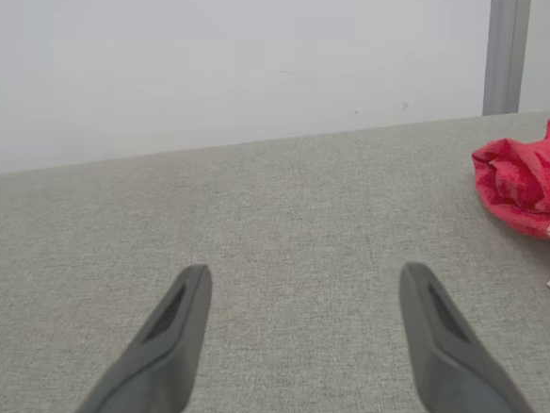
Question: Say the depth of the spot at pixel (509, 12). Give it in cm. A rough figure will do. Return JSON.
Answer: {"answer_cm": 60}

Question: Guess how far the spot at pixel (52, 134) is from the lens. Give it in cm. A rough figure will do. Return JSON.
Answer: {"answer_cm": 67}

Question: Can you tell if the spot at pixel (411, 8) is more than 100 cm away from the camera? Return JSON.
Answer: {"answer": false}

Question: What's the depth of the spot at pixel (293, 160) in this frame in cm? A rough figure will do. Return JSON.
Answer: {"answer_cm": 40}

Question: The spot at pixel (196, 88) is how far from the camera in cm? A rough figure will do. Return JSON.
Answer: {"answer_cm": 62}

